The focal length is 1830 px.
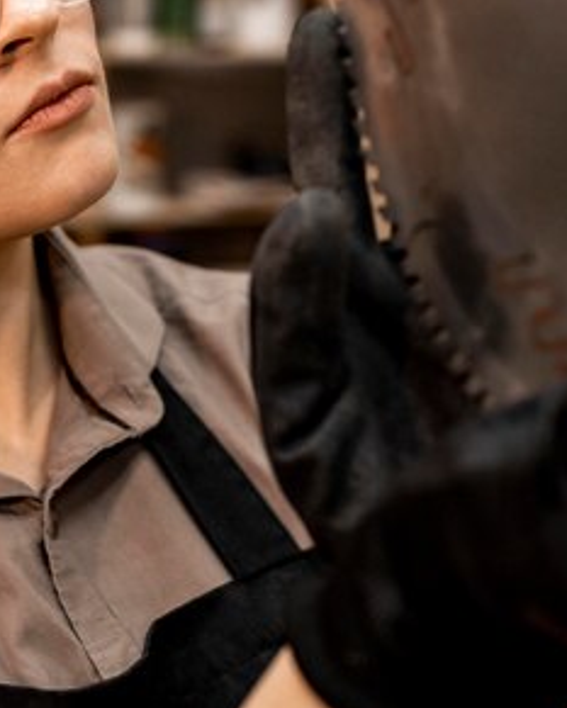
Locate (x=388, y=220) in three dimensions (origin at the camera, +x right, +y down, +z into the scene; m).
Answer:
(0.05, -0.07, 0.94)

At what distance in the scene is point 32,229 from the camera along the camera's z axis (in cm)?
127

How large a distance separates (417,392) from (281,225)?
4.5 inches

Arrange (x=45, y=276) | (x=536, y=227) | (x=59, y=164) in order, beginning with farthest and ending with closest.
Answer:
(x=45, y=276)
(x=59, y=164)
(x=536, y=227)

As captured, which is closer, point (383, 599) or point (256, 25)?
point (383, 599)

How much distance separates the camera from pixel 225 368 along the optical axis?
1.47 meters

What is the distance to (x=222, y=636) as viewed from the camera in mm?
1325

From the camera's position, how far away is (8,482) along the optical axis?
4.35 feet

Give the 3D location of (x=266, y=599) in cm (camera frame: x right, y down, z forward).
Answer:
(-1, 18, 134)

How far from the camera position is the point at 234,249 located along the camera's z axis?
4.18 m

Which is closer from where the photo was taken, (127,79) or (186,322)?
(186,322)

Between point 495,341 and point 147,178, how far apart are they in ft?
10.5

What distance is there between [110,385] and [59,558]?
0.15 m

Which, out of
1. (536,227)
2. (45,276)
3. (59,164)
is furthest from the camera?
(45,276)

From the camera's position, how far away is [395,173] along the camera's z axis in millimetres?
919

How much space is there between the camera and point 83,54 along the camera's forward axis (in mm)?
1287

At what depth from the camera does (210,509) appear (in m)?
1.37

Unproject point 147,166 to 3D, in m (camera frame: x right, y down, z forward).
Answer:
(-0.30, -0.41, 4.01)

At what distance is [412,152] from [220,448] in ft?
1.78

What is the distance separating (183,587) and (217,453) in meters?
0.11

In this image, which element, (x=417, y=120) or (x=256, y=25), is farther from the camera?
(x=256, y=25)

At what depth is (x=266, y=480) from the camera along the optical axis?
55.0 inches

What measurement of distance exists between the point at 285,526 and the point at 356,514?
0.45 metres
